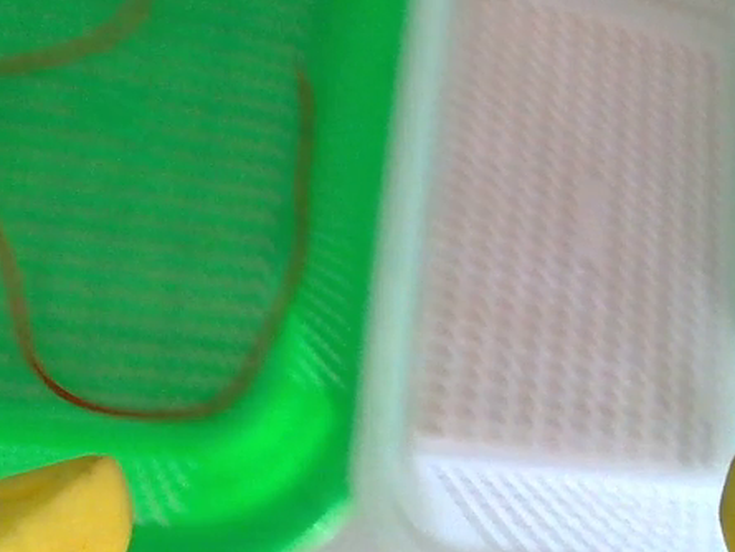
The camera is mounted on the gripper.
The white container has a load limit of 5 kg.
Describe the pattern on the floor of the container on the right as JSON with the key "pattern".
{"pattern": "rows of small, closely spaced bumps or holes"}

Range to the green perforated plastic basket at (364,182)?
254 mm

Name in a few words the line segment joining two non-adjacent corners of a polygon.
A diagonal

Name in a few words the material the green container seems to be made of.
Probably plastic

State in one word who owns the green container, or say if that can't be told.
Unknown

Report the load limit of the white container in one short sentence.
The white container's load limit is 5 kg.

